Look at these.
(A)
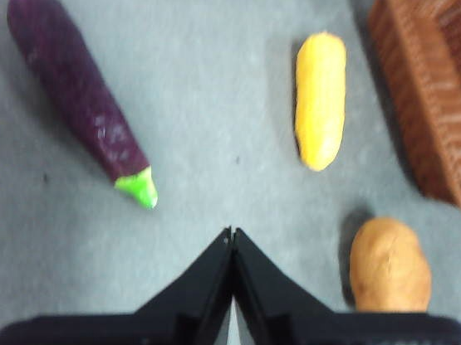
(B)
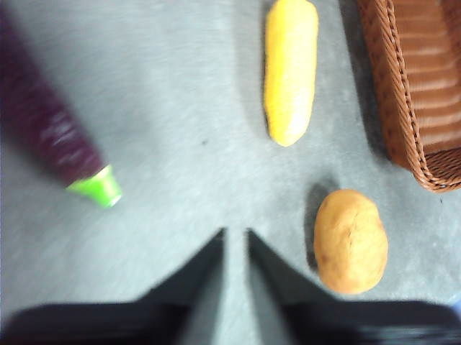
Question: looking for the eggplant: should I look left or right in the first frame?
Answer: left

